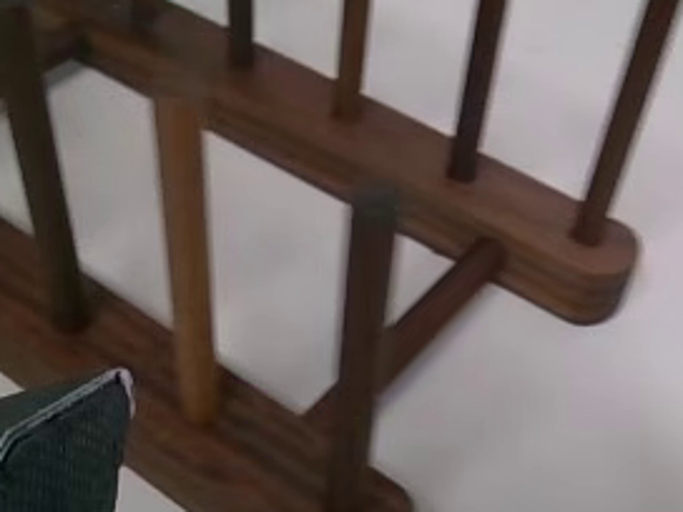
(1) I'd like to know which is nearer the camera: point (591,435) or point (33,141).
Solution: point (33,141)
(2) I'd like to know which is nearer the camera: point (583,412) or point (209,508).
Solution: point (209,508)
(3) From this vantage point, how far off is point (526,458), in cm?
Solution: 21.4cm
(4) What is the depth value of point (124,327), in cm?
Solution: 21.8cm
